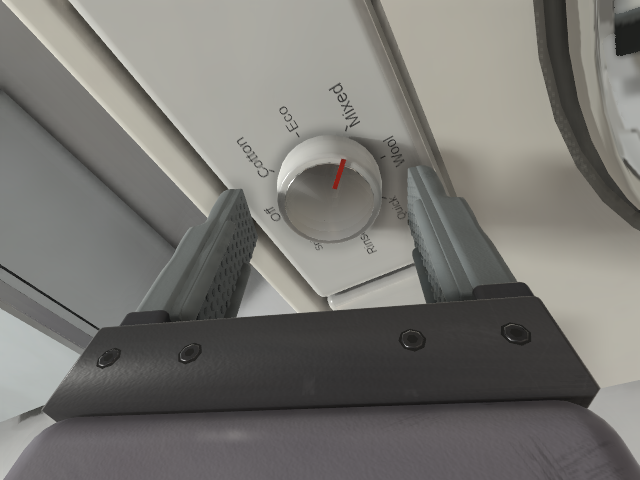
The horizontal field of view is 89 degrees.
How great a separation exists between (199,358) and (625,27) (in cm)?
15.4

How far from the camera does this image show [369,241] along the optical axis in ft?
0.62

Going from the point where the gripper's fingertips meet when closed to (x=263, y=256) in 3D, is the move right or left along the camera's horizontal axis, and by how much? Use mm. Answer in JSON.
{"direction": "left", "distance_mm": 38}

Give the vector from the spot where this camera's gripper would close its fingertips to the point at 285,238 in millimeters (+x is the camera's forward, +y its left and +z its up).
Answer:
(38, 23, -15)

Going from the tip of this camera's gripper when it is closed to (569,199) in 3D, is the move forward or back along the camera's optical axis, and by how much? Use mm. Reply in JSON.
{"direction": "forward", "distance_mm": 22}

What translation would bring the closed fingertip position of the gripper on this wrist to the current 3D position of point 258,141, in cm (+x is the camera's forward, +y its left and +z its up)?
(0.3, 3.2, 3.0)

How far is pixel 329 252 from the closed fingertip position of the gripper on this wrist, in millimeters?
50

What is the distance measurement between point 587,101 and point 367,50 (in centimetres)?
9.0

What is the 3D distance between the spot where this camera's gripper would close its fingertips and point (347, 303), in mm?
93

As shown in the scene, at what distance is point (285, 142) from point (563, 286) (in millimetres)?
200

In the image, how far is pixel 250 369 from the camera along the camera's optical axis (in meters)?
0.06

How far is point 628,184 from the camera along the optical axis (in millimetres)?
144

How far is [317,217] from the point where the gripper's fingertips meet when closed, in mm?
8

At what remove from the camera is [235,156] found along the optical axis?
0.16 meters

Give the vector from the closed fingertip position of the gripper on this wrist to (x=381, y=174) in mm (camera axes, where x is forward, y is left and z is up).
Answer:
(12, -28, 16)

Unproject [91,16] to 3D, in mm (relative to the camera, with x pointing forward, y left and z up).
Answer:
(127, 89, 87)

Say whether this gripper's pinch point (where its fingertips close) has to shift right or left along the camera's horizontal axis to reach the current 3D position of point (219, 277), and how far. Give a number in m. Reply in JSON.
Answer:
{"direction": "left", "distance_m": 0.039}

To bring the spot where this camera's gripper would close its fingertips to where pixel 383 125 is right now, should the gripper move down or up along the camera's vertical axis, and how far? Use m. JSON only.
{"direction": "up", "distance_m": 0.036}

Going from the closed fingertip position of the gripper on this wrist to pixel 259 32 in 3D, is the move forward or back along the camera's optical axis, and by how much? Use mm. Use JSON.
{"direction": "back", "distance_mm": 24}

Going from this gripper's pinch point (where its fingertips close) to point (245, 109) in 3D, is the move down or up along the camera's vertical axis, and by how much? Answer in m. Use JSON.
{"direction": "up", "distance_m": 0.042}
